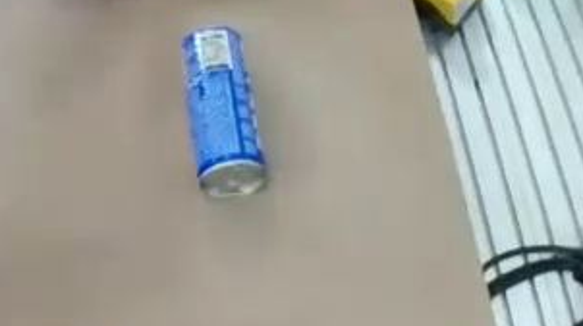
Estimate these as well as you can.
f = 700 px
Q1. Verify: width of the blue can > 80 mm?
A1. No.

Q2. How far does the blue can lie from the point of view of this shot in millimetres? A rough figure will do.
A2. About 496 mm.

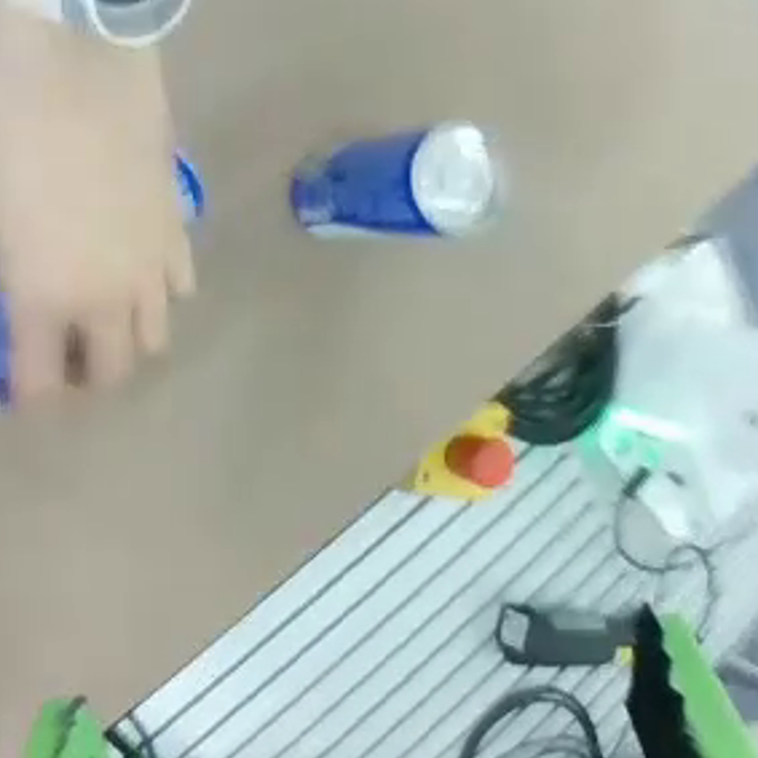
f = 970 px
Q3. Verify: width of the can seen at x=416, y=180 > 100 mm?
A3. No.

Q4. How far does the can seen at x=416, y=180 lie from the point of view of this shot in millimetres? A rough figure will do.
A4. About 421 mm.

